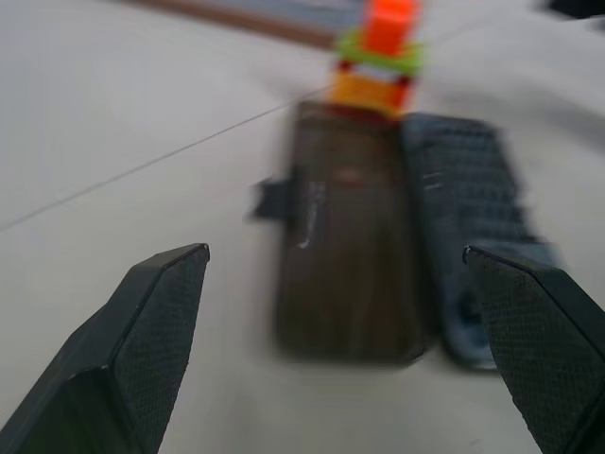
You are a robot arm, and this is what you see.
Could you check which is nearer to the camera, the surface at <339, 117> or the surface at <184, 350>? the surface at <184, 350>
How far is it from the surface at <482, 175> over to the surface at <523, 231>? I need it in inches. 2.0 inches
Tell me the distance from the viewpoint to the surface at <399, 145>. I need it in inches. 11.2 inches
